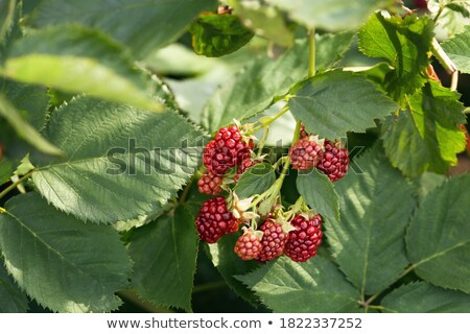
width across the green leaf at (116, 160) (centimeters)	5.2
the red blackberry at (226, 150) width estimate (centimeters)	1.5
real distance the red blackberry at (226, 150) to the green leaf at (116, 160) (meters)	0.052
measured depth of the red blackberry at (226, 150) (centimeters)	43.6
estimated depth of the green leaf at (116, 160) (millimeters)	452
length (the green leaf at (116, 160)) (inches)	3.0
